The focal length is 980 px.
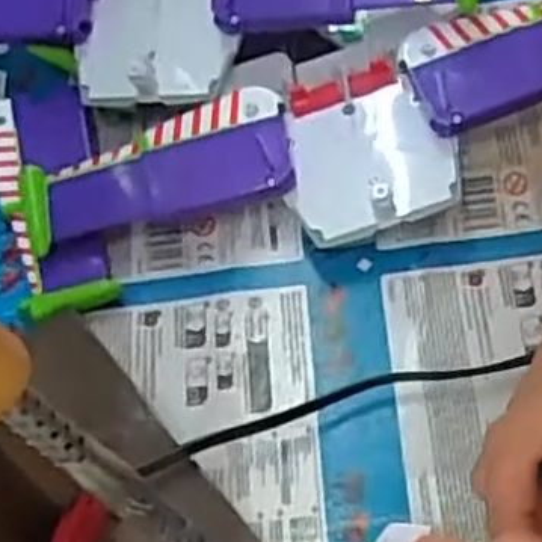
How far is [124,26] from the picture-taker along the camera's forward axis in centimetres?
47.3

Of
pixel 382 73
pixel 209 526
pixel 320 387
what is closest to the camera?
pixel 209 526

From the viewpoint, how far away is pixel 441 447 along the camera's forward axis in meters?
0.380

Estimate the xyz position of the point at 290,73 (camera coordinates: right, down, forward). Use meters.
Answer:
(0.010, -0.093, 0.472)

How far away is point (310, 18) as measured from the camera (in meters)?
0.439

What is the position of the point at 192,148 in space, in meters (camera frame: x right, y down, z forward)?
(-0.033, -0.053, 0.437)

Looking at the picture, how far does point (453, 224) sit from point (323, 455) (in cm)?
11.9

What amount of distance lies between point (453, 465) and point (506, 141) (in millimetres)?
154

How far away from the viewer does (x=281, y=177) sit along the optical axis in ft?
1.392

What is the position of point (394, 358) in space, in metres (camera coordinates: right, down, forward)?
(0.052, 0.037, 0.407)

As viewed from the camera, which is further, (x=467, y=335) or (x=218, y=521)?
(x=467, y=335)

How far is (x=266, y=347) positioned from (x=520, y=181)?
136 mm

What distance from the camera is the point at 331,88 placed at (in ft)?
1.479

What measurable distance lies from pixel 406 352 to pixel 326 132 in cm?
10.9

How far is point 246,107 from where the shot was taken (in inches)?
17.24

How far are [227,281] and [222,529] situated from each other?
0.381 ft

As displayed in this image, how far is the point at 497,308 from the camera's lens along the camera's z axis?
0.411 meters

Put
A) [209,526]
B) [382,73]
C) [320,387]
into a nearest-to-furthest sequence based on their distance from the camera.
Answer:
[209,526]
[320,387]
[382,73]

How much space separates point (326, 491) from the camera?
14.95 inches

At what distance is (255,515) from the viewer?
0.378 m

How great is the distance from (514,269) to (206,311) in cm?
13.5

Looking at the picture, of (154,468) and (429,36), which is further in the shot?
(429,36)

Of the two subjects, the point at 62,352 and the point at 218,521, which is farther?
the point at 62,352
